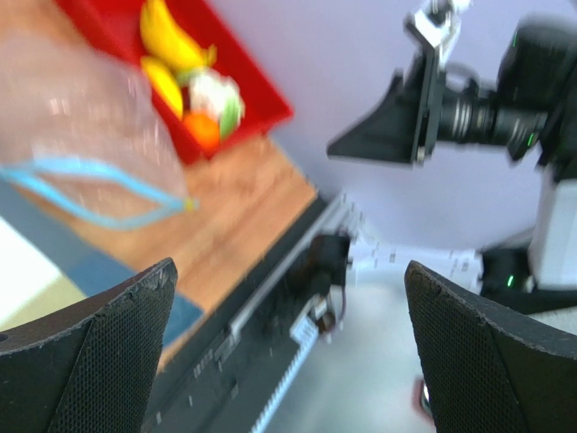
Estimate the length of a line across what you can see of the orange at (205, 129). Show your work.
True size ≈ 7.4 cm
Edge pixels: (191, 112), (218, 146)
Size in the image = sqrt((218 - 191)^2 + (146 - 112)^2) = 43 px
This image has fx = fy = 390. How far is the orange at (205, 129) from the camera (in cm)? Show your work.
Distance from the camera = focal length * true size / size in the image = 390 * 7.4 / 43 = 67.1 cm
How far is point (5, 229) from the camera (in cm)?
34.9
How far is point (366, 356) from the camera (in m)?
0.741
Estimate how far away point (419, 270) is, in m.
0.140
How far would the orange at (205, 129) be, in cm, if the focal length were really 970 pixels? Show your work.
Distance from the camera = focal length * true size / size in the image = 970 * 7.4 / 43 = 166.9 cm
